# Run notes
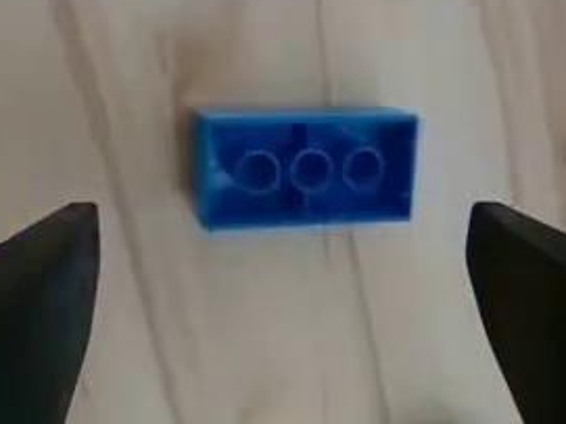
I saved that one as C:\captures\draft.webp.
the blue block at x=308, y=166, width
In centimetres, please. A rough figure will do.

Looks like 3 cm.

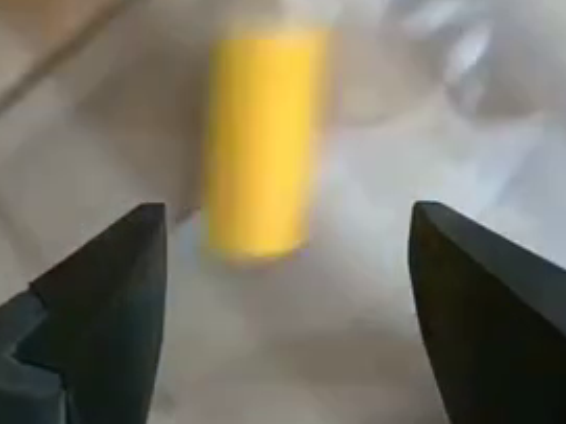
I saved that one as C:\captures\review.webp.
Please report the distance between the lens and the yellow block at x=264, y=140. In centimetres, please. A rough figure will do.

It's roughly 21 cm from the lens.

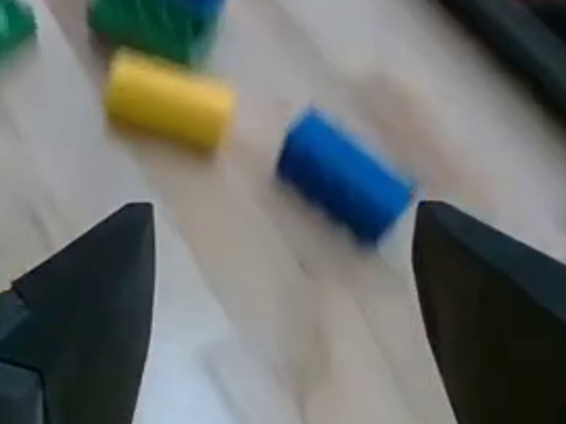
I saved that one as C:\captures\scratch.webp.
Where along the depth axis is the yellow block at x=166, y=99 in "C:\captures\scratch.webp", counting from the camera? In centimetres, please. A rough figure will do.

33 cm.

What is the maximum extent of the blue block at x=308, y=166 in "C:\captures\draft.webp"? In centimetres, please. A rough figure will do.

7 cm end to end.

